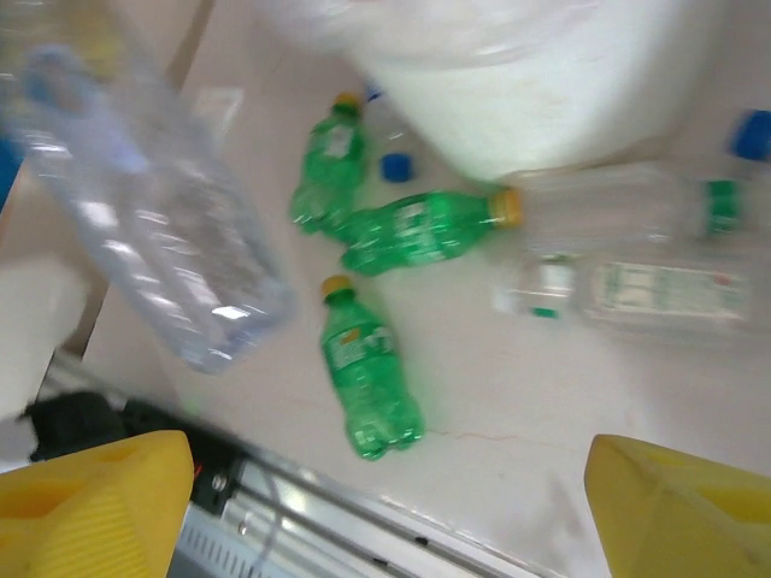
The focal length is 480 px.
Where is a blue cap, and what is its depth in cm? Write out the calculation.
Pixel: (751, 145)
Opposite edges: (750, 111), (750, 159)
Apparent span = 159 - 111 = 48 px
Real span ≈ 3.0 cm
Depth = focal length · real span / apparent span = 480 · 3.0 / 48 = 30.0 cm
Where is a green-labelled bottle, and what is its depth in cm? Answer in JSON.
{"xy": [383, 420], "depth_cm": 35.8}
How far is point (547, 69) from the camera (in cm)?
23.1
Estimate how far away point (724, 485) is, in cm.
7.1
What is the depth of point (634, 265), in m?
0.295
